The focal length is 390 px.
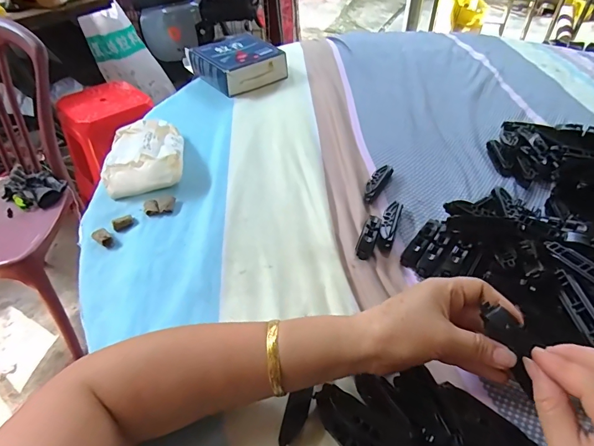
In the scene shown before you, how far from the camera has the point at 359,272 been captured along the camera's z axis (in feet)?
1.387

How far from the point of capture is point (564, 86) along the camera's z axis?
78.2 cm

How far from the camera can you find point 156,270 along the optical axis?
437 mm

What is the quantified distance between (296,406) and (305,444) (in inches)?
1.10

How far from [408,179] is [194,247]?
305mm

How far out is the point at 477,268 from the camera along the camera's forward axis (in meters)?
0.412

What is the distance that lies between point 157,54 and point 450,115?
83.90 inches

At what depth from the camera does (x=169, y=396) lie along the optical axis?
27.7 centimetres

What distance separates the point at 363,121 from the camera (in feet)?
2.211

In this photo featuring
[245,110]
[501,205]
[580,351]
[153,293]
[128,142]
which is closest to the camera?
[580,351]

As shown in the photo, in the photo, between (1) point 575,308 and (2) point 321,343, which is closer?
(2) point 321,343

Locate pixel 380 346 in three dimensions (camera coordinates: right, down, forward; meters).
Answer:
(0.057, 0.084, 0.267)

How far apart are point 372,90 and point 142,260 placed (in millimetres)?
535

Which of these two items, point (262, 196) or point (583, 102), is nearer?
point (262, 196)

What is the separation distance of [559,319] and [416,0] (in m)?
2.481

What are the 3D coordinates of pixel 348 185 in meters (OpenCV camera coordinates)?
(0.071, -0.052, 0.536)

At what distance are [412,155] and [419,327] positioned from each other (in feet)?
1.276

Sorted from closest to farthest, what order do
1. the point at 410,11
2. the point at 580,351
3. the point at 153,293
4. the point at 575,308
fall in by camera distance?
the point at 580,351, the point at 575,308, the point at 153,293, the point at 410,11

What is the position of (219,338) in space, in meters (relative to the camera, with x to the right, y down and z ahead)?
(-0.057, 0.085, 0.290)

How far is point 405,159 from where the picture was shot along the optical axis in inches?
23.31

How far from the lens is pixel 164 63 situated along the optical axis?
7.680 feet

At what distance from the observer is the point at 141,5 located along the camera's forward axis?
222.9 cm

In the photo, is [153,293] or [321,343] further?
[153,293]
